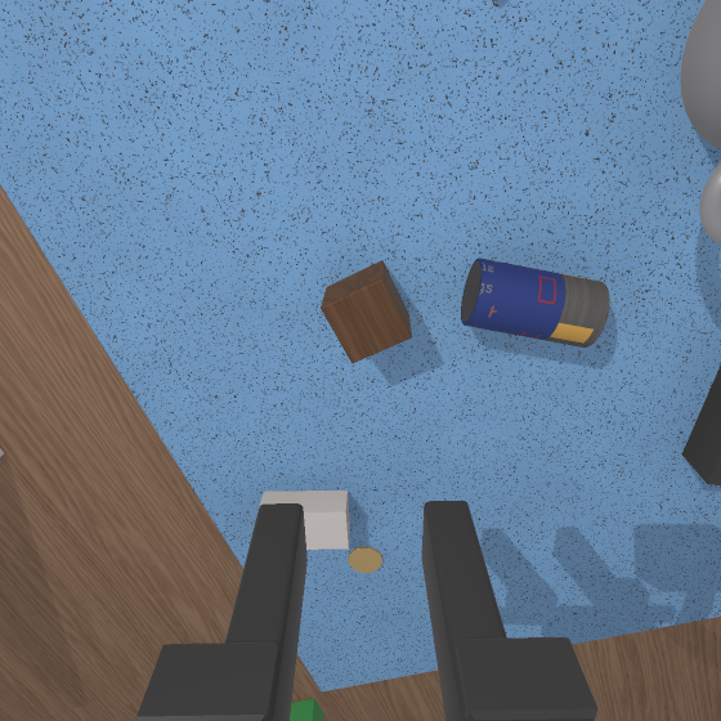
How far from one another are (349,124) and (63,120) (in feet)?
0.431

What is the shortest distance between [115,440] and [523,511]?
1413 millimetres

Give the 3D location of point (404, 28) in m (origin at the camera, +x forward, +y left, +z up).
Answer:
(0.216, -0.019, 0.139)

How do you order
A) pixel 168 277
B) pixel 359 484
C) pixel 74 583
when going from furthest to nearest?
pixel 74 583 > pixel 359 484 > pixel 168 277

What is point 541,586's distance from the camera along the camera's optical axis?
0.360 metres

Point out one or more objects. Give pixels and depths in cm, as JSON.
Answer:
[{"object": "block", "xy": [319, 515], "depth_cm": 31.2}, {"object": "cube", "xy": [366, 312], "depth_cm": 23.9}, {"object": "battery", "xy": [534, 303], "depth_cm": 23.4}, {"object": "coin", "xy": [365, 559], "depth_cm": 35.1}]

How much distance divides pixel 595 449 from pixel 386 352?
0.462 ft

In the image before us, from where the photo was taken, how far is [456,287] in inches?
10.46

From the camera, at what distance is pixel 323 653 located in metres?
0.400

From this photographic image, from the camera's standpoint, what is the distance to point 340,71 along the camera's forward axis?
22.4 cm

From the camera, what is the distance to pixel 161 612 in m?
1.804

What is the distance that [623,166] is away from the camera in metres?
0.237

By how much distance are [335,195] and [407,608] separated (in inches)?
11.53

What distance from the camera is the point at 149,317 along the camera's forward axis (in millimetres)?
279

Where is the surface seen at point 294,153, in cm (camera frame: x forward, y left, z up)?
(23.9, 3.1, 9.6)

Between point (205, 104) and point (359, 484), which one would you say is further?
point (359, 484)

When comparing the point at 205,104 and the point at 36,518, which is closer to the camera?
the point at 205,104

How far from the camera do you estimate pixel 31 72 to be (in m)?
0.228
